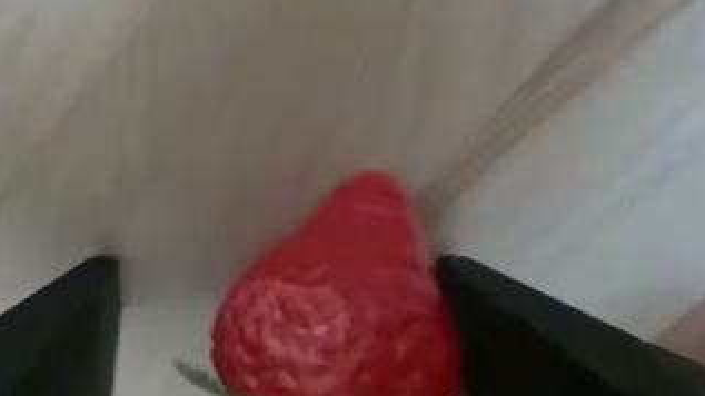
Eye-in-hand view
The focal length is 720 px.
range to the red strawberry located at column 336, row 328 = 9.0 cm
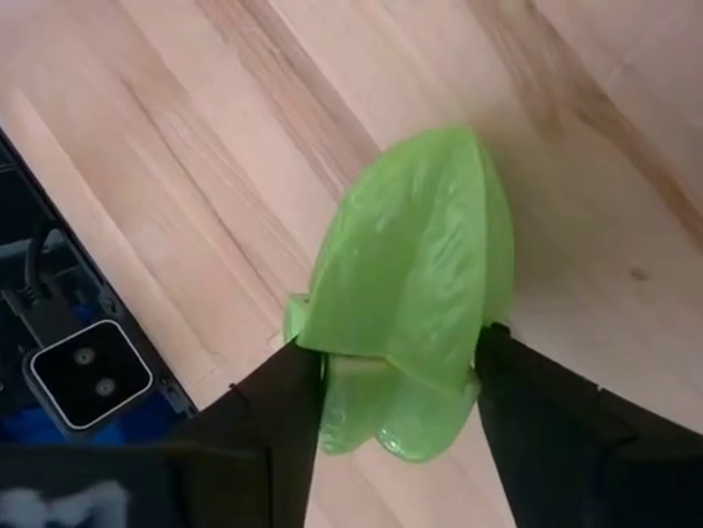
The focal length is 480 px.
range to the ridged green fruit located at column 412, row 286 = 9.3 cm
